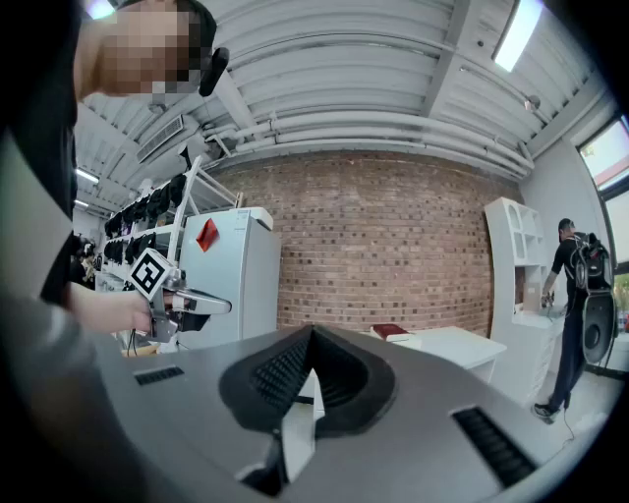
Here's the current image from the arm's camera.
Where along the depth axis is the spot at pixel x=275, y=287, counting from the camera? Report lengths in centimeters. Answer in a sentence.
Answer: I'd say 115.6 centimeters.
What distance is the spot seen at x=390, y=331 from the camera at? Report lengths in centimeters. Tell me briefly.
Answer: Close to 81.8 centimeters.
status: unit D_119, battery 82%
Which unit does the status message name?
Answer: Unit D_119
Need to know the nearer one: the spot at pixel x=263, y=216 or the spot at pixel x=391, y=291. Tell me briefly.
Answer: Going with the spot at pixel x=263, y=216.
Can you tell how far the spot at pixel x=381, y=246 is from the camera? Report lengths in centimeters. Tell me briefly.
Answer: 121.5 centimeters from the camera.
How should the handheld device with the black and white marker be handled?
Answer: Hold it firmly by its grip and keep the marker clean and uncovered.
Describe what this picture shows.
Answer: A wide-angle view of a room with a brick wall, where one person at the left holds a gripper device with a square black and white marker, and another person wearing a backpack stands by white shelves at the right.
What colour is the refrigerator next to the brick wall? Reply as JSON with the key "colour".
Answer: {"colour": "white"}
